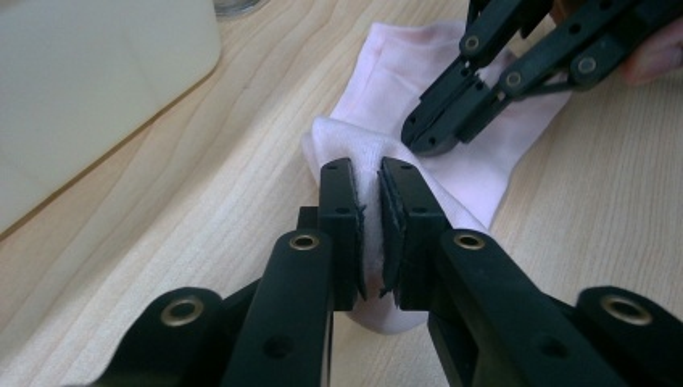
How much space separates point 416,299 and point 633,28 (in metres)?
0.11

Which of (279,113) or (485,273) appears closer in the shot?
(485,273)

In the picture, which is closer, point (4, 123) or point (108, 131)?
point (4, 123)

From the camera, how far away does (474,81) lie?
5.36 inches

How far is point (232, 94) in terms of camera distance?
18.1cm

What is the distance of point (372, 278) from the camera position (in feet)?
0.31

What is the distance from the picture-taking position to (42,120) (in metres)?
0.12

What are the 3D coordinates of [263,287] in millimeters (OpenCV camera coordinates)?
(-14, 17, 61)

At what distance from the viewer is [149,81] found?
5.93 inches

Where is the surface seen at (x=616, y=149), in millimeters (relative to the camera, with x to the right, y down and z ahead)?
(142, -23, 179)

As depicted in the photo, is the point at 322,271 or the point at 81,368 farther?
the point at 81,368

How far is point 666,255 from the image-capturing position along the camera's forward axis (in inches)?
5.97

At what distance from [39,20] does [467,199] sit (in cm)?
16.2

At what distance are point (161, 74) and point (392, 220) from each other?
0.426ft

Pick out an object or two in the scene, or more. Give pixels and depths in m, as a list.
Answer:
- sock (493, 158): 0.167 m

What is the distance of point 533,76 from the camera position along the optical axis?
0.409 feet

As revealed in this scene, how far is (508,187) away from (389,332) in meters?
0.09

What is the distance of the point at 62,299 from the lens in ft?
0.42
